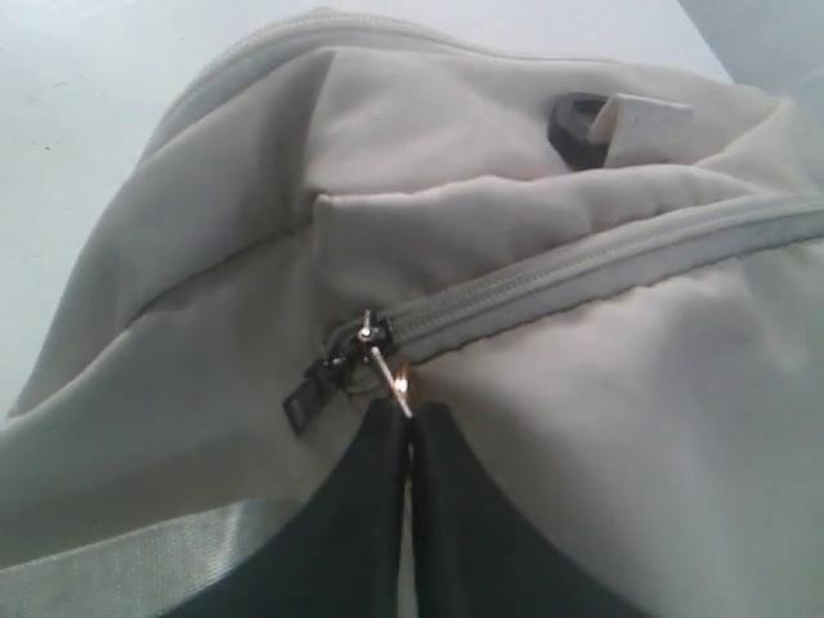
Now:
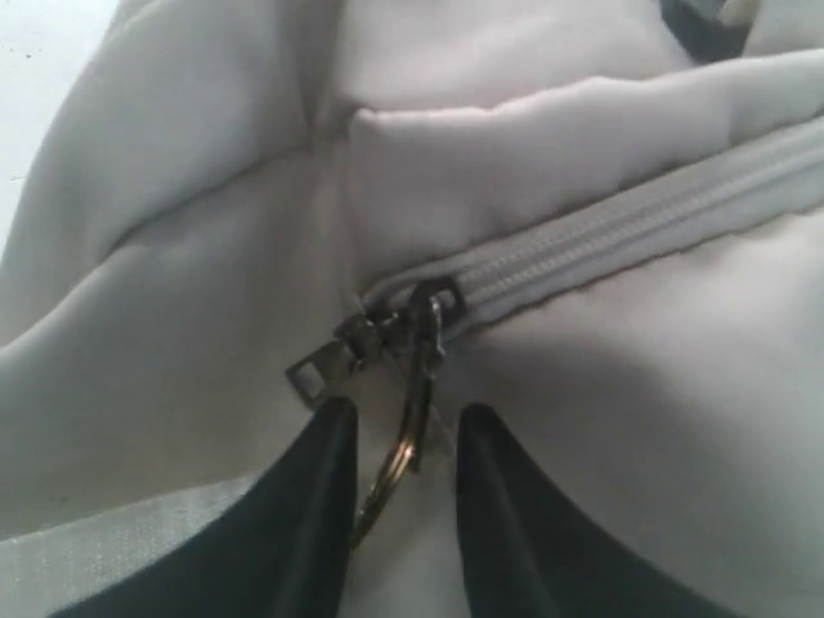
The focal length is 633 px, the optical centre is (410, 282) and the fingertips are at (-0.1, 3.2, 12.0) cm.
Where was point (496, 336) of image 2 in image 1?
[423, 372]
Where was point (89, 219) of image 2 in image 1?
[119, 295]
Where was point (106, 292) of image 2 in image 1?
[131, 349]
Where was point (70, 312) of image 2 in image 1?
[104, 365]
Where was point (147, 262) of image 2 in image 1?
[162, 325]
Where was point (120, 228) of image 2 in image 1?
[141, 301]
